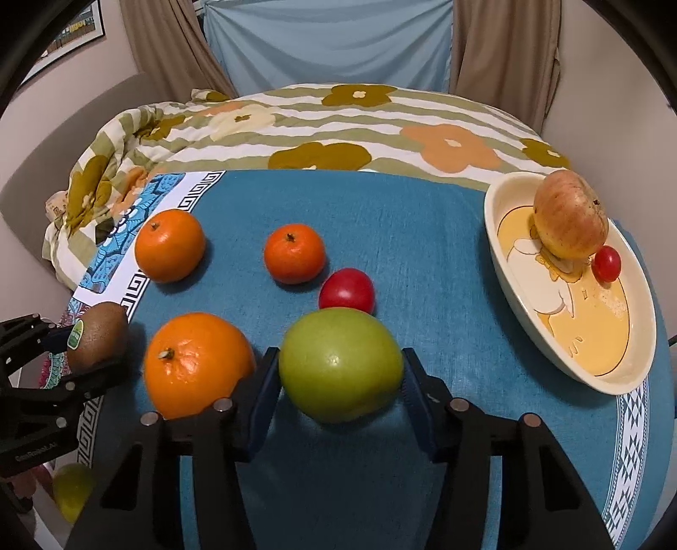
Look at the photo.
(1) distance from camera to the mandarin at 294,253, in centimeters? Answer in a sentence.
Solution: The distance between the lens and the mandarin at 294,253 is 14 centimeters.
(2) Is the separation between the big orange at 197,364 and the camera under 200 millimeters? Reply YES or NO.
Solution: YES
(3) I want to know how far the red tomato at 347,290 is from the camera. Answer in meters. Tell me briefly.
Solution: The red tomato at 347,290 sits 0.13 meters from the camera.
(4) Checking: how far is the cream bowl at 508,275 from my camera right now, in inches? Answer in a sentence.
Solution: The distance from the camera to the cream bowl at 508,275 is 5 inches.
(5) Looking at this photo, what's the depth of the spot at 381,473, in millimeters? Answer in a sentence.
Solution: The spot at 381,473 appears at a camera distance of 104 millimeters.
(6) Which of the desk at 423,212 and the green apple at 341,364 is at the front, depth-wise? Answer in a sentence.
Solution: Comparing the desk at 423,212 with the green apple at 341,364, the nearer to the camera is the green apple.
